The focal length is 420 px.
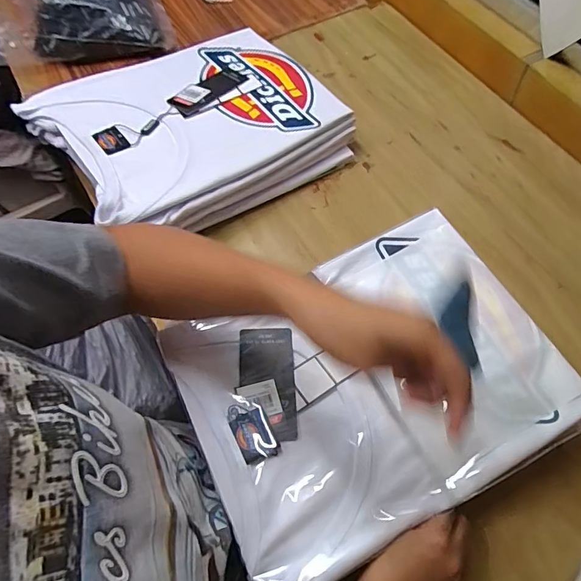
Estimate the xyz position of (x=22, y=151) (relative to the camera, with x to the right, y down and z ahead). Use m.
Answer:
(-0.636, -0.332, 1.168)

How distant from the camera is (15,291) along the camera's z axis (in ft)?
0.872

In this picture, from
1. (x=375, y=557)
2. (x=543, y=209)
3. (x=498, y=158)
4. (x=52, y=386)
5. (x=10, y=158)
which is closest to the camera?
(x=52, y=386)

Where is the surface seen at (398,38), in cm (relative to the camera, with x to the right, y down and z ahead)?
(20.0, -44.5, 76.0)

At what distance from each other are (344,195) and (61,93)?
395 mm

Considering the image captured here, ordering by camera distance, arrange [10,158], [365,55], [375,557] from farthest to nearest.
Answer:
[10,158], [365,55], [375,557]

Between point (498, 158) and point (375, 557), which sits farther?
point (498, 158)

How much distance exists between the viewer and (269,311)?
0.298 m

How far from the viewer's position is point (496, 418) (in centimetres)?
34.7

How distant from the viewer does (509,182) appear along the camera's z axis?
56.5cm

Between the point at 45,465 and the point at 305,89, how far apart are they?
21.96 inches

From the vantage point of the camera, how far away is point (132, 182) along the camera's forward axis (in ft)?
1.747

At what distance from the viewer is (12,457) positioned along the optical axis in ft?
0.666

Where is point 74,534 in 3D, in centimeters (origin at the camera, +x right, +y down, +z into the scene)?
(-10.1, 11.8, 21.1)

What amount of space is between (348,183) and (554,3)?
14.84 inches

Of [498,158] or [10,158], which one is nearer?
[498,158]

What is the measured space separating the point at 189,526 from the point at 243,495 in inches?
3.10

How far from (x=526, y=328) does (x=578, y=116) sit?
36.9 cm

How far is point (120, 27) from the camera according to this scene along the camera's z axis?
0.764m

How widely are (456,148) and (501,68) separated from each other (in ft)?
0.554

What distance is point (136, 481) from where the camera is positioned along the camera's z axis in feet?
0.803

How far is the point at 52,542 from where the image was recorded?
0.669ft

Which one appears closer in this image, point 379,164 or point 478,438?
point 478,438
